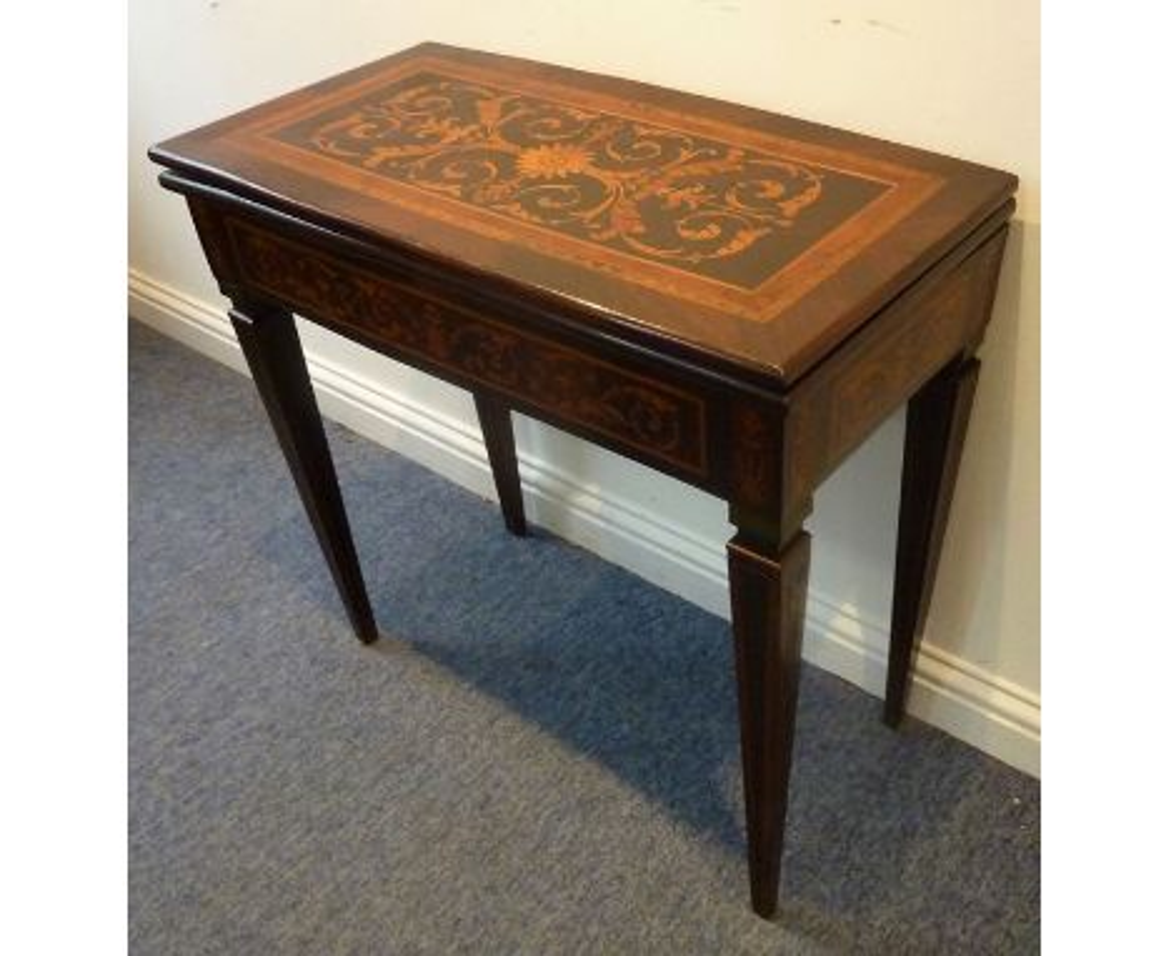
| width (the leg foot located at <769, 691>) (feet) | 0.2 |
